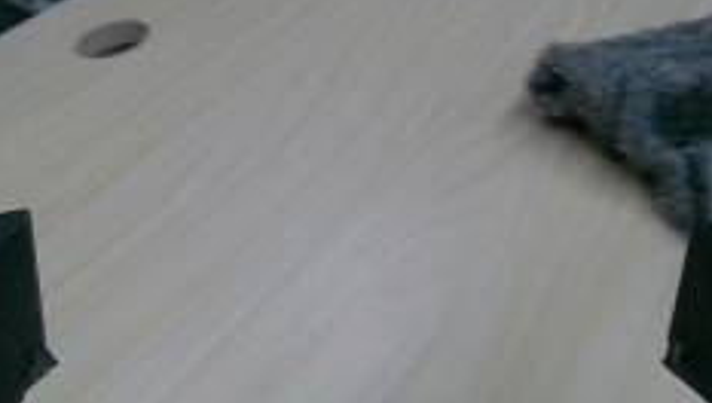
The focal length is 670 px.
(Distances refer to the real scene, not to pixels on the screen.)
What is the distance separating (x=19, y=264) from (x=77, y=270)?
218 mm

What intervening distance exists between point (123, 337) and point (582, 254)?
0.598ft

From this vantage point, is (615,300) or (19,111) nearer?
(615,300)

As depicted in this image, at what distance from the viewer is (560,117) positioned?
0.331 meters

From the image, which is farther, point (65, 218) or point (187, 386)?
point (65, 218)

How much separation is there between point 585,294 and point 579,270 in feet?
0.039

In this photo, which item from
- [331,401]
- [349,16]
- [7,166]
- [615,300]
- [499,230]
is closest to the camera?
[331,401]

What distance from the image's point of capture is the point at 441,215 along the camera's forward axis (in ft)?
0.950

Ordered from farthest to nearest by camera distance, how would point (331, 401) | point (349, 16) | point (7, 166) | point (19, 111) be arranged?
point (349, 16) > point (19, 111) > point (7, 166) > point (331, 401)

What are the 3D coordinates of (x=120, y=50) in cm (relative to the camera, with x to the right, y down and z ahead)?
(-15.3, -9.8, 41.8)

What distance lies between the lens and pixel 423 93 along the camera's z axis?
35.4cm

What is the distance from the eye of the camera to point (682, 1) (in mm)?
397

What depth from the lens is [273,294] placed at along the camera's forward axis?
0.869 ft

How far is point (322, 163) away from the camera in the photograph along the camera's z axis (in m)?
0.320

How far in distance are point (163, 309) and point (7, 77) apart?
238 mm

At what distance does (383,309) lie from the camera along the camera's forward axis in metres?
0.256

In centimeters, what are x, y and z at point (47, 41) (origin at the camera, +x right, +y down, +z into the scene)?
(-21.2, -11.0, 43.7)

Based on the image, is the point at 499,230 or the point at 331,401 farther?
the point at 499,230

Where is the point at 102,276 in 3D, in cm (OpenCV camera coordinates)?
(-10.9, 3.2, 27.8)

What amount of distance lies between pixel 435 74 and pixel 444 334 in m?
0.168

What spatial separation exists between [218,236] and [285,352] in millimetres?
70

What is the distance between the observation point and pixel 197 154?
333 mm

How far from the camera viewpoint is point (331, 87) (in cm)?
36.6
